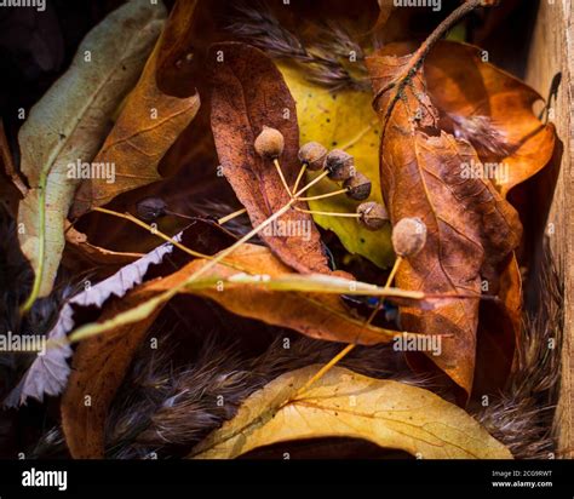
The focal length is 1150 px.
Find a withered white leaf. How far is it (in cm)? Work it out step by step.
Pixel: (61, 350)
Opposite edges: (10, 406), (181, 233)
Size in pixels = √((181 - 10)² + (406 - 233)²) = 243 px
True size ≈ 5.0 cm
Distance = focal length × true size / size in pixels = 1150 × 5.0 / 243 = 23.7 cm
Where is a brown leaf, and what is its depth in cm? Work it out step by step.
Pixel: (442, 210)
Opposite edges: (396, 47), (469, 391)
Size in pixels = √((469 - 396)² + (391 - 47)²) = 352 px
True size ≈ 7.7 cm
Distance = focal length × true size / size in pixels = 1150 × 7.7 / 352 = 25.2 cm
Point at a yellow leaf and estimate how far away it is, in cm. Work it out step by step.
Pixel: (351, 419)
Opposite edges: (199, 443), (509, 451)
Size in pixels = √((509 - 199)² + (451 - 443)²) = 310 px
True size ≈ 6.6 cm
Distance = focal length × true size / size in pixels = 1150 × 6.6 / 310 = 24.5 cm
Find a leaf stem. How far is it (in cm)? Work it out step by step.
Pixel: (351, 344)
Opposite edges: (290, 401), (401, 258)
Size in pixels = √((401 - 290)² + (401 - 258)²) = 181 px
True size ≈ 3.9 cm
Distance = focal length × true size / size in pixels = 1150 × 3.9 / 181 = 24.8 cm
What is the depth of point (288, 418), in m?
0.24
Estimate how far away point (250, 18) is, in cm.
27.9
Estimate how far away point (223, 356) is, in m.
0.26
